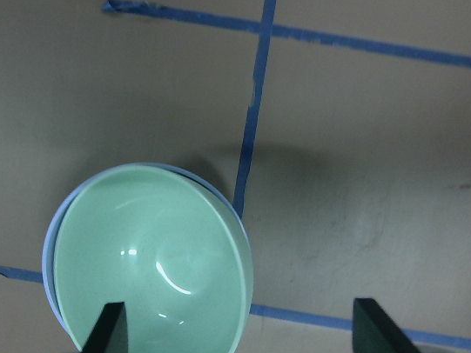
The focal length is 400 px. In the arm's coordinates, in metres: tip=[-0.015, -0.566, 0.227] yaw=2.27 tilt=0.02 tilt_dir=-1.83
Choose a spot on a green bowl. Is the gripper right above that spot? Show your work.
Green bowl: at (148, 240)
Spot straight below the gripper: (222, 208)
Gap right in the picture ≈ -0.063 m
Gap up in the picture ≈ -0.019 m
Picture right, in the arm's axes = (cos(yaw), sin(yaw)) = (cos(2.27), sin(2.27)) = (-0.644, 0.765)
Picture up, in the arm's axes = (-sin(yaw), cos(yaw)) = (-0.765, -0.644)
Move = gap right × picture right + gap up × picture up = -0.063 × (-0.644, 0.765) + (-0.019) × (-0.765, -0.644) = (0.055, -0.036) m
Target = tip + move = (-0.015, -0.566) + (0.055, -0.036) = (0.040, -0.602) m
Distance to move = √(0.055² + (-0.036)²) = 0.066 m
Lined up (within 0.02 m)? 0.066 ≥ 0.02, so no
